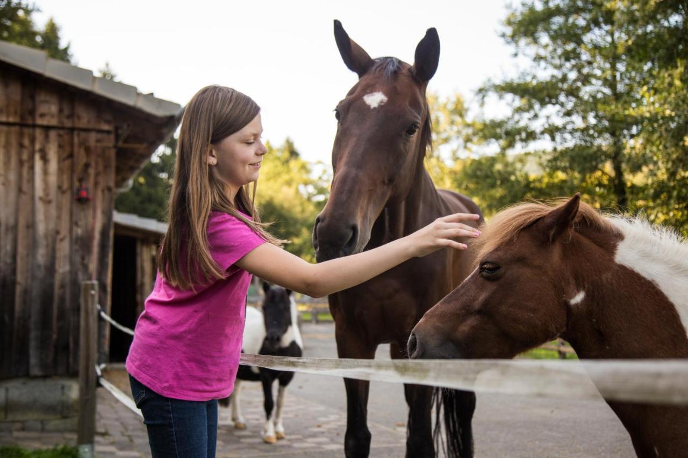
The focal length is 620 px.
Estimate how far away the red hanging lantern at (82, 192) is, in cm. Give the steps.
Opposite edges: (82, 179), (82, 203)
Physical span ≈ 29.3 cm
Span in pixels = 203 - 179 = 24 px
Depth = focal length × physical span / span in pixels = 620 × 29.3 / 24 = 756.9 cm
